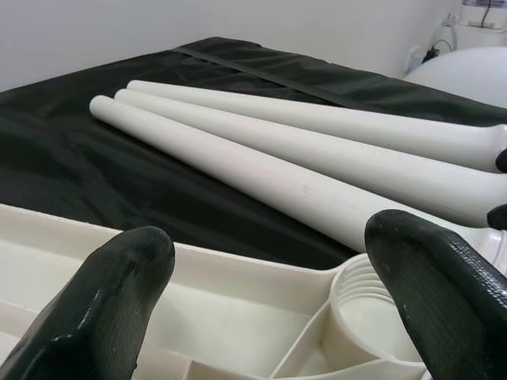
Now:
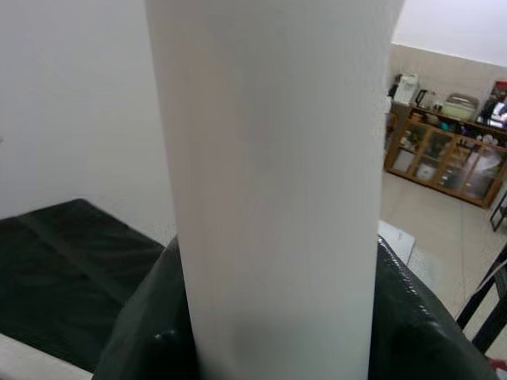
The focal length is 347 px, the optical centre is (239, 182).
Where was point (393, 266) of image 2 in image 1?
on the gripper
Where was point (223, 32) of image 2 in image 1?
out of view
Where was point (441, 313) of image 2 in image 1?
on the gripper
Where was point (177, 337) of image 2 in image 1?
on the gripper
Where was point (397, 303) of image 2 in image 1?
on the gripper
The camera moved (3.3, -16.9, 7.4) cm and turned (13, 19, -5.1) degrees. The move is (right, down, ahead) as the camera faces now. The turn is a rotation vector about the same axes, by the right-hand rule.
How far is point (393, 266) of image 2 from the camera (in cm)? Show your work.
Match in image 1: it moves with the camera, so can't triangulate
Estimated depth ≈ 6.8 cm
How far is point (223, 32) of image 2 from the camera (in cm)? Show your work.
Match in image 1: out of view, so can't triangulate
Estimated depth ≈ 5.1 cm
